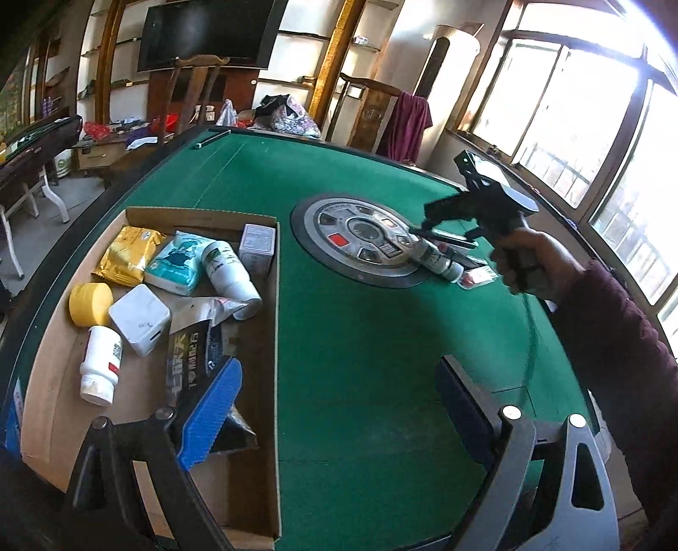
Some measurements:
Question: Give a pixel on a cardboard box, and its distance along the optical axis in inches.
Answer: x=271, y=338, 7.4 inches

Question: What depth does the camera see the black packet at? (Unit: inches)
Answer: 5.6 inches

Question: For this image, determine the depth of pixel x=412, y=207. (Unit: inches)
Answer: 20.2 inches

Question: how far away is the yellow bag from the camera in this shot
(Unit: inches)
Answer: 7.8 inches

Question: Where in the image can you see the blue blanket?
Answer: I don't see a blue blanket.

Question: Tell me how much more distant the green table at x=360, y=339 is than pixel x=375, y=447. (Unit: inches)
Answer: 2.9 inches

